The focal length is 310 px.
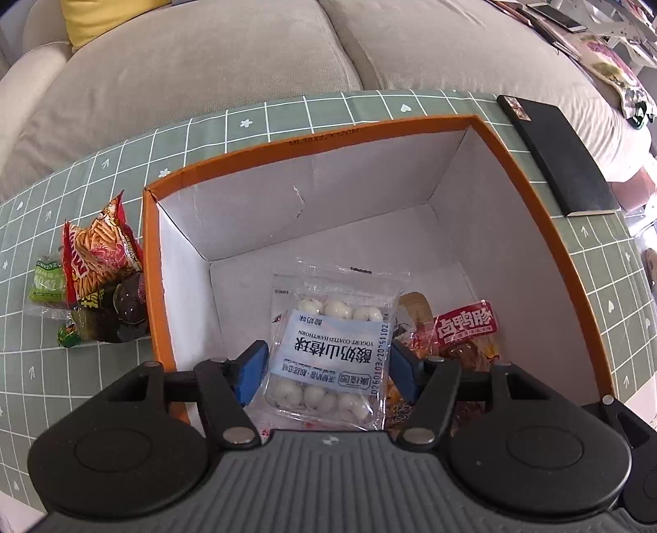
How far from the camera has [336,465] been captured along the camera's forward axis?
0.170ft

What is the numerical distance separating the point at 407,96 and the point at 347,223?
21.8 cm

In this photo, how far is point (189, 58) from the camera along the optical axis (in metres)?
0.36

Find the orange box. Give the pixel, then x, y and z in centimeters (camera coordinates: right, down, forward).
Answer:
[546,230], at (12.9, -2.6, 14.7)

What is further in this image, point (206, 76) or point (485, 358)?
point (206, 76)

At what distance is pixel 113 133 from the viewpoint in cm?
32.4

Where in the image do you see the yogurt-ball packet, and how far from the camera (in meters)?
(335, 340), 0.141 meters

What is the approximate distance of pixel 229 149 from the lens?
0.30 metres

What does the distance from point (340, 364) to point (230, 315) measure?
129 mm

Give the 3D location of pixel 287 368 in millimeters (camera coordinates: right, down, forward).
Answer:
(-20, 44, 136)

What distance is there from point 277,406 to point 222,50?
1.645 feet

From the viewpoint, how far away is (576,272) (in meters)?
0.13

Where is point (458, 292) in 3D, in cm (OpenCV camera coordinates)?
(11.1, 1.6, 24.7)

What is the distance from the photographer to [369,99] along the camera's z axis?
333 millimetres

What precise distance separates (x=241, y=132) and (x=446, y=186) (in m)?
0.23

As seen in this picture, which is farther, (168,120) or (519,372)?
(168,120)

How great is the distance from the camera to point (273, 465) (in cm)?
5.1

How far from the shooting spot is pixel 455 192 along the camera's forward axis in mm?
230

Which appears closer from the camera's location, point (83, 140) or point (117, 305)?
point (117, 305)
